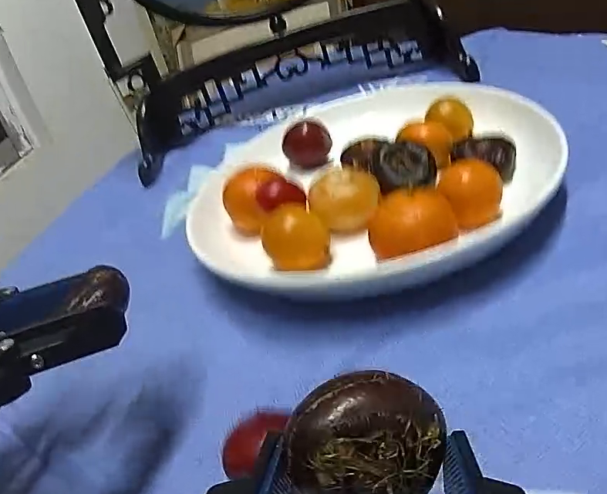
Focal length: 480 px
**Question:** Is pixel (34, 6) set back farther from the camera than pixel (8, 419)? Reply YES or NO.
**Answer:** YES

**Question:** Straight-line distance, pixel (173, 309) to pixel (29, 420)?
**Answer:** I'd say 5.1 in.

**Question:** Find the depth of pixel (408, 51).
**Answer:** I'd estimate 21.2 in.

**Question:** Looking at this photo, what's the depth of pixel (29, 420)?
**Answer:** It's roughly 10.6 in from the lens.

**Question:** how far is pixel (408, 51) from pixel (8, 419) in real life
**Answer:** approx 21.8 in

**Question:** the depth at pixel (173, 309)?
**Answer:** About 12.1 in.

